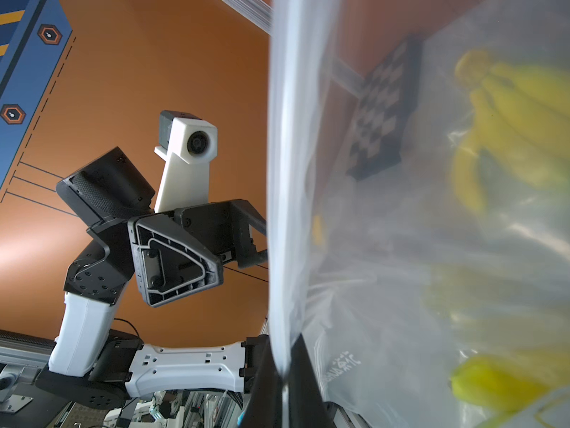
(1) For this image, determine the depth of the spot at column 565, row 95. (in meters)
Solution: Depth: 0.251 m.
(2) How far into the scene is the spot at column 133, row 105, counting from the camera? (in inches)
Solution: Depth: 25.6 in.
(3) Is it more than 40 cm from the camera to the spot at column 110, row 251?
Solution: no
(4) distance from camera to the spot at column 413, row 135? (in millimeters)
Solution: 485 mm, roughly.
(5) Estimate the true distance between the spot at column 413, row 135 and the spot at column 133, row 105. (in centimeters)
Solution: ~70.7 cm
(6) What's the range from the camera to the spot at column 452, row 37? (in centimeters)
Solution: Looks like 48.7 cm.
